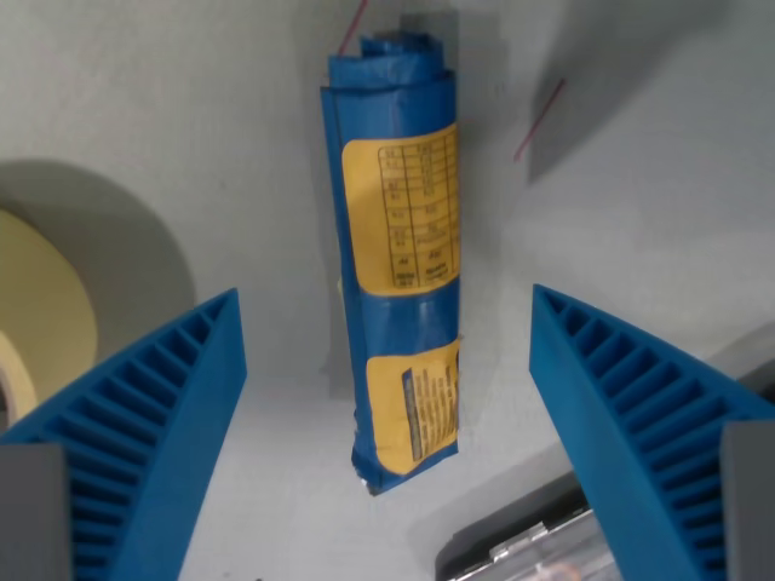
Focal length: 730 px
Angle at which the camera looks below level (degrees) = 65
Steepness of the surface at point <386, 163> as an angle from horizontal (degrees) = 13
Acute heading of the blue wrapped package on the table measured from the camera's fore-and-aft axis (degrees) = 3
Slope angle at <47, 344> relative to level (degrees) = 88
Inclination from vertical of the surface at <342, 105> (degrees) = 47
